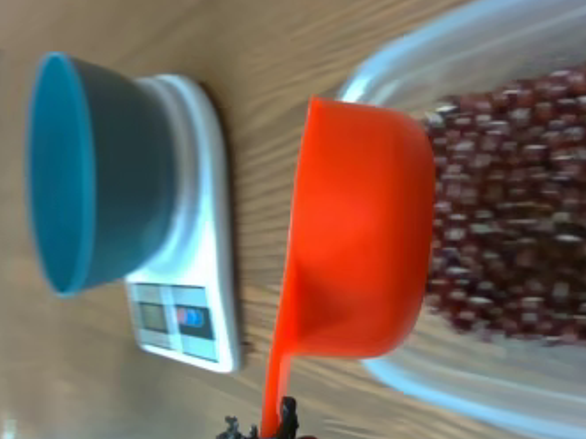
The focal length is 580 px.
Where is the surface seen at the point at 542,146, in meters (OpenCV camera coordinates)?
(0.082, -0.024, 0.192)

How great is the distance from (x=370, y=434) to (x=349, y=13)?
224 millimetres

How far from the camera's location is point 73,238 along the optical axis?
18.22 inches

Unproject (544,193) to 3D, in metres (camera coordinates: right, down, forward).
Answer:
(0.084, -0.008, 0.193)

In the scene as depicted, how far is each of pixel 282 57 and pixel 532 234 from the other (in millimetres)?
213

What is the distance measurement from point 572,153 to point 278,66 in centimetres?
21.5

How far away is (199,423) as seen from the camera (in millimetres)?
459

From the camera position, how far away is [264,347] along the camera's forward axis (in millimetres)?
381

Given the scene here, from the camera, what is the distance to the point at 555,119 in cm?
18.8

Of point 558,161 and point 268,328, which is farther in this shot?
point 268,328

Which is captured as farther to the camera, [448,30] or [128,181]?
[128,181]

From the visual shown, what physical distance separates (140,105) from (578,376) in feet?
0.967

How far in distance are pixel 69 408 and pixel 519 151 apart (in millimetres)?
735

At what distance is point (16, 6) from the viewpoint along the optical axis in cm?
87.5

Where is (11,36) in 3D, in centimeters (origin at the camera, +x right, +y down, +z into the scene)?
(-47.5, -30.8, 97.7)

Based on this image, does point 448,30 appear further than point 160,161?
No

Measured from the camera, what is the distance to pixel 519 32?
0.164 m

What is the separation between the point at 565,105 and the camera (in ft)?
0.609

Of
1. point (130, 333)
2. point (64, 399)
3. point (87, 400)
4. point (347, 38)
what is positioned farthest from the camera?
point (64, 399)

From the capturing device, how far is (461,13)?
0.168m

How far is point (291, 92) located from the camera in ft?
1.158

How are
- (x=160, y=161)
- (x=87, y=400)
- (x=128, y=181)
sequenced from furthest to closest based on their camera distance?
(x=87, y=400) → (x=160, y=161) → (x=128, y=181)

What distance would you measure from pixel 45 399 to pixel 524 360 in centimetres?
83.8
